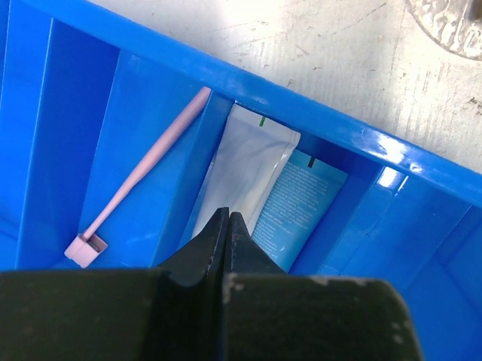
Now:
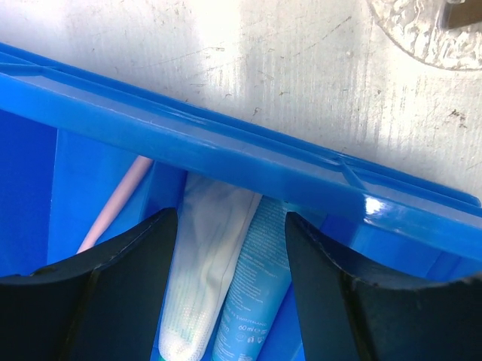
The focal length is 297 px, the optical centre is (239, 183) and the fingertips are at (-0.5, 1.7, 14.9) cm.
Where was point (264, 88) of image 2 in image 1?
[300, 62]
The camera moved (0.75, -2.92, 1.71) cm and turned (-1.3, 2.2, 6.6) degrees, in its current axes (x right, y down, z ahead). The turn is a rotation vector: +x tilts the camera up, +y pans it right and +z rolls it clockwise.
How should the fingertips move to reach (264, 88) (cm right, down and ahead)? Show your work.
Match in image 1: (300, 62)
Lens distortion: small
Without the rotation = (300, 62) rotated by (1.3, -2.2, -6.6) degrees = (274, 49)
Parallax in y = 49 - 88 = -39 px
Pixels from centre = 49 - 183 = -134 px
Depth = (focal length · move down - pixels from centre · move ahead) / parallax = (297 · (-2.92) - (-134) · 1.71) / (-39) = (-867.24 - (-229.14)) / (-39) = -638.1 / (-39) = 16.4 cm
Right of the camera = (x - centre x) · depth / focal length = (264 - 239) · 16.4 / 297 = 1.4 cm
Down from the camera = (y - centre y) · depth / focal length = (88 - 183) · 16.4 / 297 = -5.2 cm
From the fingertips = (right, down, depth) - fingertips = (1.4, -5.2, 16.4) - (-0.5, 1.7, 14.9) = (1.9, -6.9, 1.5) cm
Between the fingers? no
